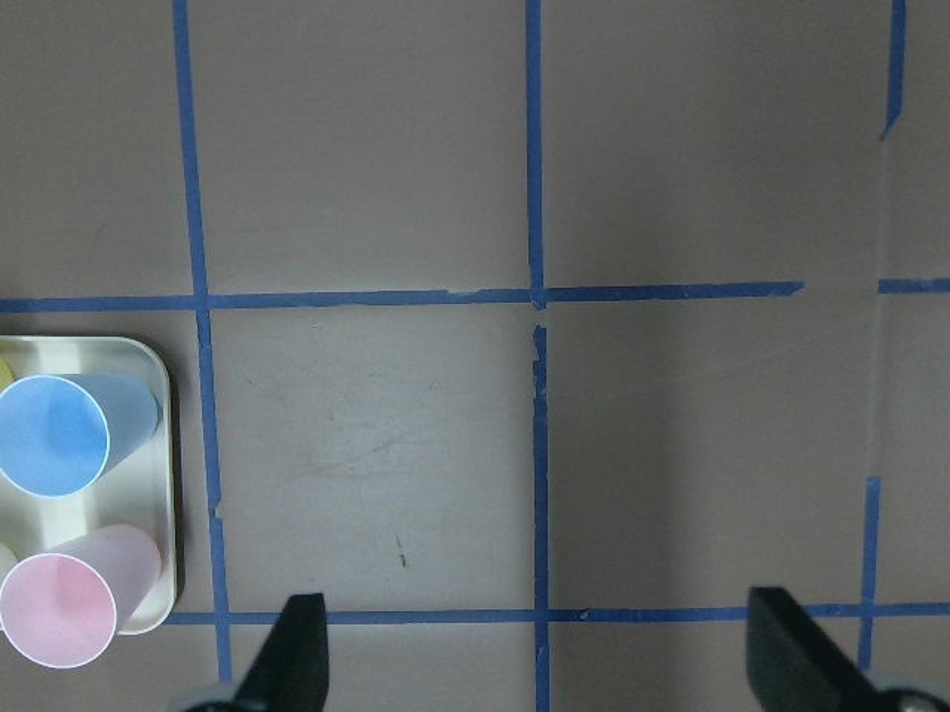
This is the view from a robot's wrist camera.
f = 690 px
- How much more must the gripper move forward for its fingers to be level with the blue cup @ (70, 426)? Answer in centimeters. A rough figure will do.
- 32 centimeters.
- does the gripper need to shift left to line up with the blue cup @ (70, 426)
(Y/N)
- Y.
